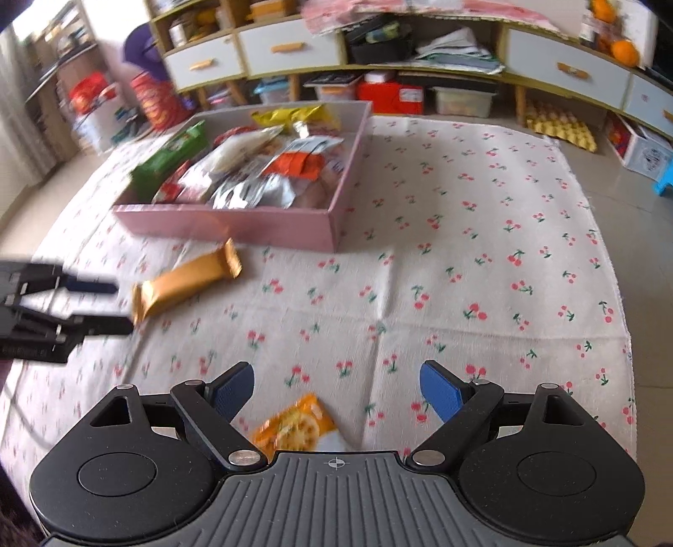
The spot at pixel 250,403 has a depth from the camera of 190 millimeters.
Seen from the camera, the spot at pixel 363,385 lies at a depth of 189 millimeters.
The vector from the spot at pixel 337,195 to the spot at pixel 356,278 has a length of 63 millimeters.
A string stretched from the spot at pixel 544,378 to the spot at pixel 222,184 would measure 310 millimeters.
The vector from the spot at pixel 363,385 to the spot at pixel 250,403 has a length of 74 millimeters.
The spot at pixel 130,70 has a depth from the camera of 1143 millimeters.
